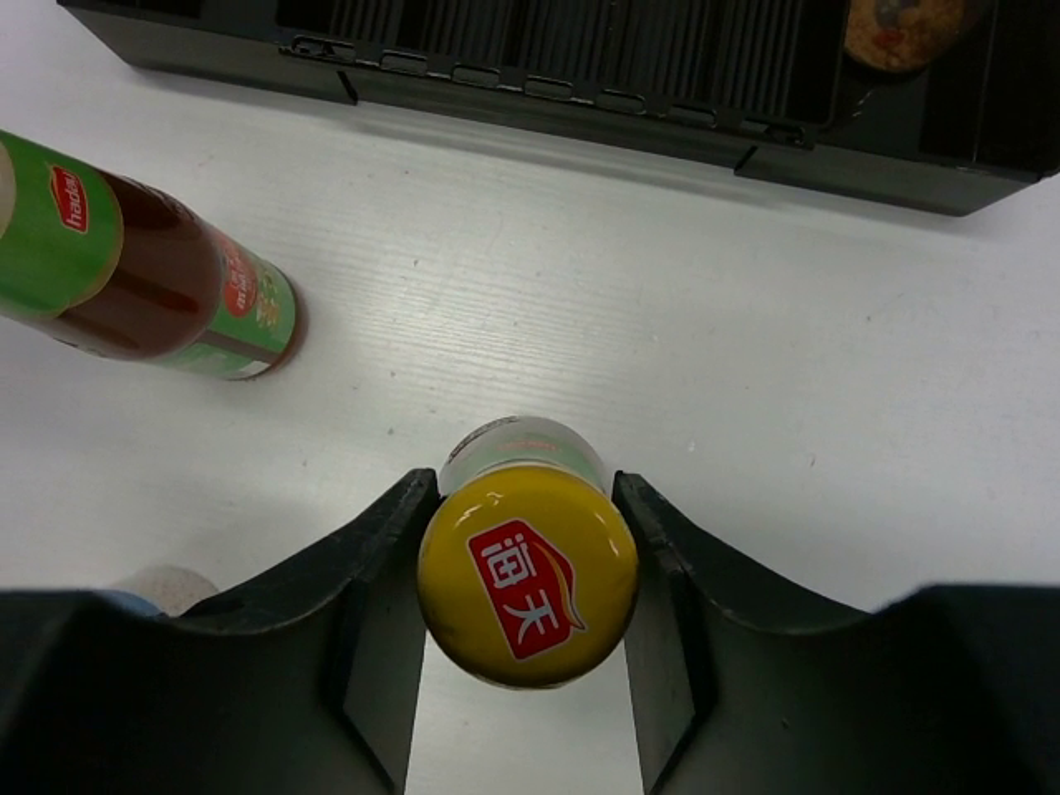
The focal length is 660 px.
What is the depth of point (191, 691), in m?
0.050
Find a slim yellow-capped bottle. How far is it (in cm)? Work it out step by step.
Position in the image: (527, 554)
Endpoints: (421, 552), (635, 552)
Apparent span = 635 − 421 = 214 px
Physical span ≈ 3.1 cm
Depth = focal length × physical span ÷ apparent span = 660 × 3.1 ÷ 214 = 9.6 cm
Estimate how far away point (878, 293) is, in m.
0.287
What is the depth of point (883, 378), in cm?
28.5
